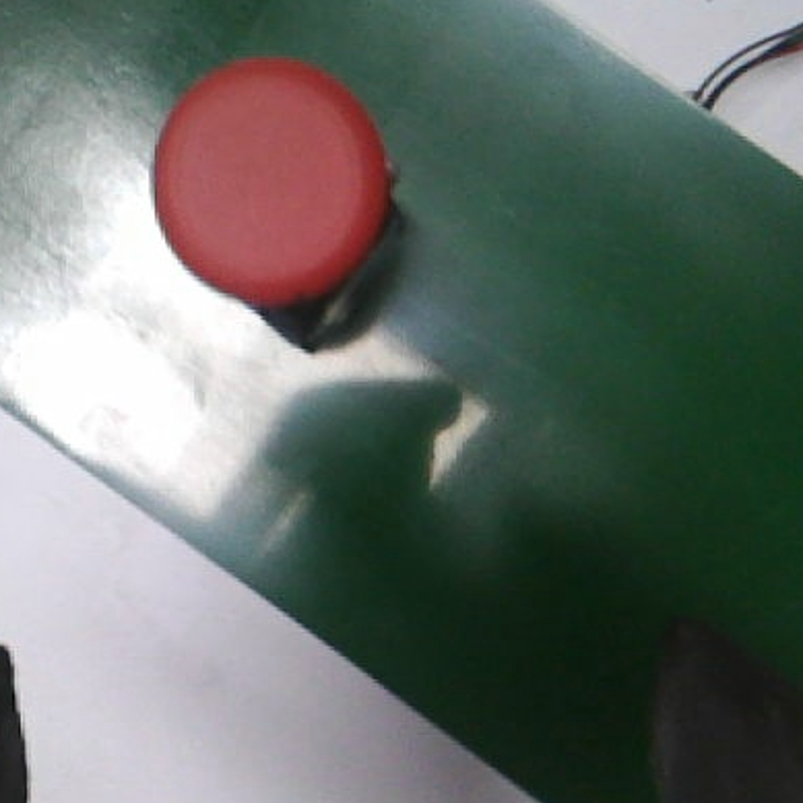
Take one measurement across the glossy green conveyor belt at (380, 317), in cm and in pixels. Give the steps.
True size ≈ 14.5 cm
Opposite edges: (210, 554), (583, 37)
Size in pixels = √((583 − 210)² + (554 − 37)²) = 638 px
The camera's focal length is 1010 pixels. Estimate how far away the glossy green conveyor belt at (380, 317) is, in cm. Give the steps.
Depth = focal length × true size ÷ size in pixels = 1010 × 14.5 ÷ 638 = 23.0 cm
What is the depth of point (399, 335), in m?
0.233
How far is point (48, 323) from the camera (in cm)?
23.8
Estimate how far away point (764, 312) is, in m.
0.227
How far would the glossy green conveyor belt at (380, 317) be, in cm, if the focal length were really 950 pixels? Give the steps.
Depth = focal length × true size ÷ size in pixels = 950 × 14.5 ÷ 638 = 21.6 cm
